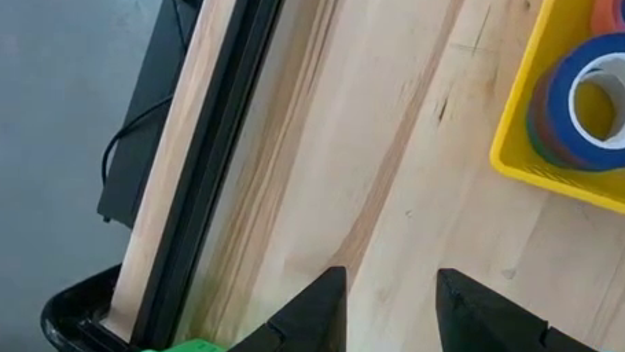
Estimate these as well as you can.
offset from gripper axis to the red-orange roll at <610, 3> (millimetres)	116 to the right, 82 up
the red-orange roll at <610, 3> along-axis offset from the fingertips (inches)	6
